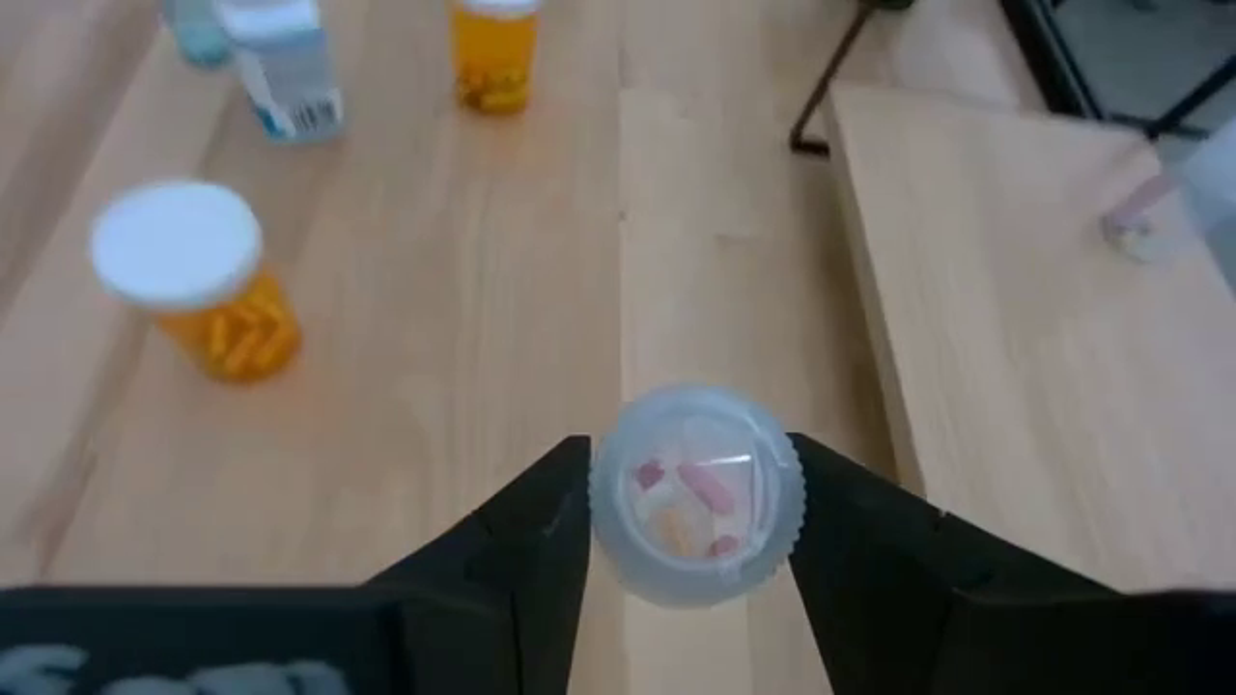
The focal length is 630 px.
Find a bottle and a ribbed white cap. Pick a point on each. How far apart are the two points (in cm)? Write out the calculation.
Bottle: pixel (273, 27), depth ≈ 24.4 cm
Ribbed white cap: pixel (178, 230), depth ≈ 19.0 cm
Offset in the image plane ≈ 9.0 cm
Depth offset = 24.4 - 19.0 = 5.4 cm
Total distance = √(offset in the image plane² + depth offset²) = √(9.0² + 5.4²) = 10.5 cm
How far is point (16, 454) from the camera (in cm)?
21.2
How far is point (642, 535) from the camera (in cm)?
9.0
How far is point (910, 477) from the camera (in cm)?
23.1
